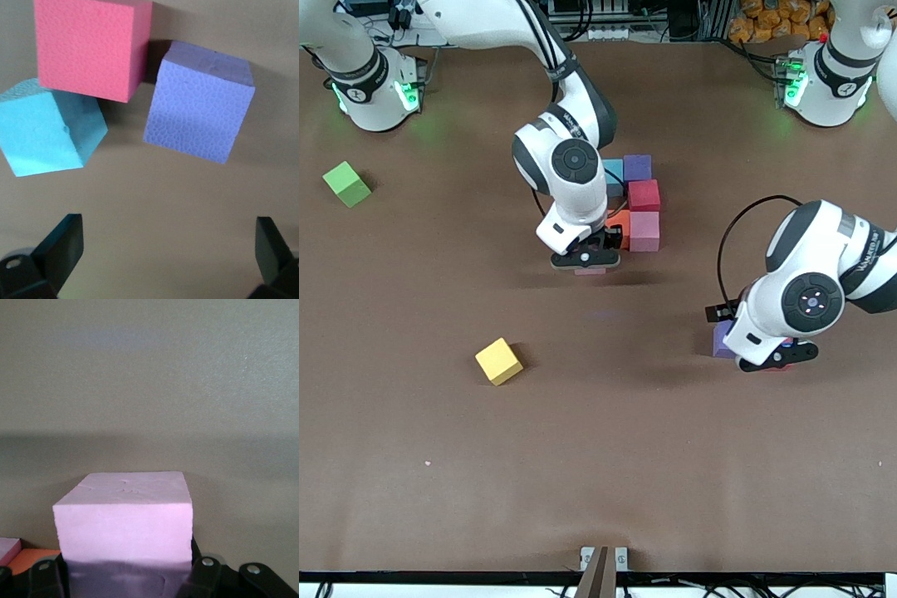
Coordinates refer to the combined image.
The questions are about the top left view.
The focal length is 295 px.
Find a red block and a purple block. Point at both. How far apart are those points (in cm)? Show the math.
Red block: pixel (86, 41), depth ≈ 17.7 cm
Purple block: pixel (200, 102), depth ≈ 18.5 cm
Offset across the image ≈ 7.8 cm
Depth offset = 18.5 - 17.7 = 0.8 cm
Straight-line distance = √(offset across the image² + depth offset²) = √(7.8² + 0.8²) = 7.8 cm
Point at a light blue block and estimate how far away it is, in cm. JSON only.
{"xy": [46, 128], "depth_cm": 20.6}
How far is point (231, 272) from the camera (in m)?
0.341
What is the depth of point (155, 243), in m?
0.331
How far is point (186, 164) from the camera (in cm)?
28.1
